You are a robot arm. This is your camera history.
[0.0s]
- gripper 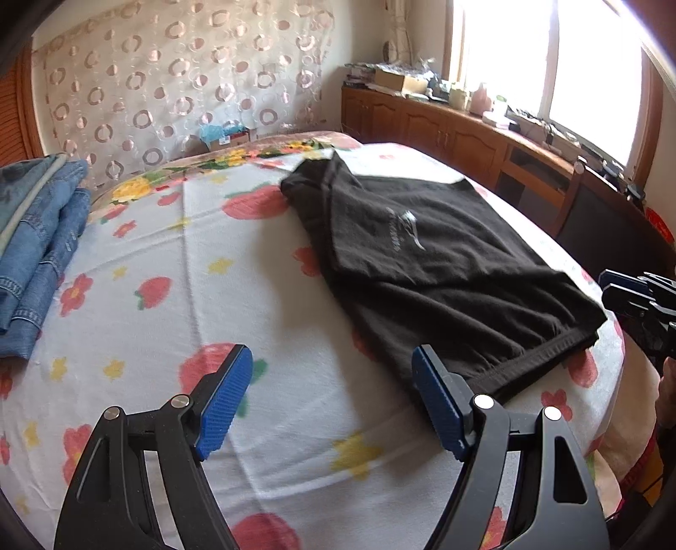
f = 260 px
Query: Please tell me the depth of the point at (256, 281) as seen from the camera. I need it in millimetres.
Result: roughly 177 mm
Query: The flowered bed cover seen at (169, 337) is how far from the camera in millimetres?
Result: roughly 142 mm
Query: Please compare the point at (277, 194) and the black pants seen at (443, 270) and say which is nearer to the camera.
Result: the black pants seen at (443, 270)
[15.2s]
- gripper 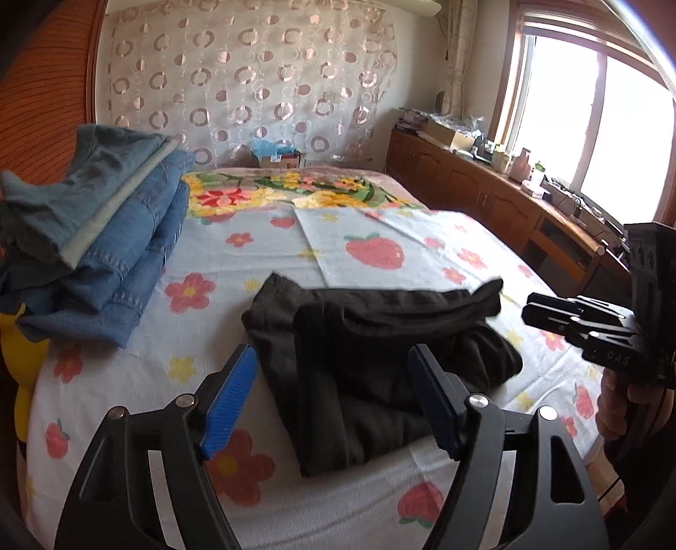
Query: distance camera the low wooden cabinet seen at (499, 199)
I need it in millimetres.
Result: roughly 1187 mm
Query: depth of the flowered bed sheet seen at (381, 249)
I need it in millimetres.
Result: roughly 322 mm
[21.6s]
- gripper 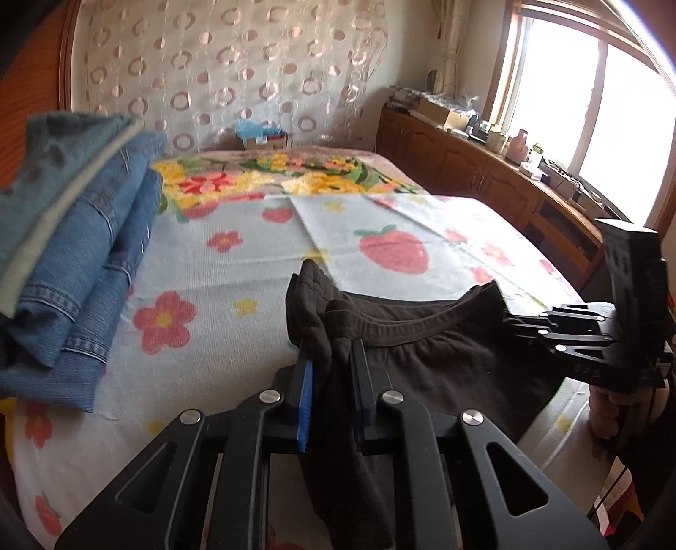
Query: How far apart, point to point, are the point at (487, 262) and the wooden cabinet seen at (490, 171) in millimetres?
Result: roughly 1258 mm
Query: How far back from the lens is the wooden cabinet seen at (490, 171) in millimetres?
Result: roughly 1148 mm
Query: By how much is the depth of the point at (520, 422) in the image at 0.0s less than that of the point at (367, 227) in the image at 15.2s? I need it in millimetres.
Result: 299 mm
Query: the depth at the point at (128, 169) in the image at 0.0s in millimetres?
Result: roughly 1302 mm
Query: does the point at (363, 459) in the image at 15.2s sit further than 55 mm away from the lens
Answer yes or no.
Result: yes
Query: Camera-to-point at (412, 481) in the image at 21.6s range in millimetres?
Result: roughly 42 mm
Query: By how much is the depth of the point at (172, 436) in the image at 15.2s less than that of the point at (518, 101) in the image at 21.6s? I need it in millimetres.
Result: 1067 mm
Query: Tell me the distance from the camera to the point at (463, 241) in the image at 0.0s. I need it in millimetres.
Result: roughly 199 mm
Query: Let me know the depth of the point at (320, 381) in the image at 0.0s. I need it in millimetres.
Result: roughly 131 mm
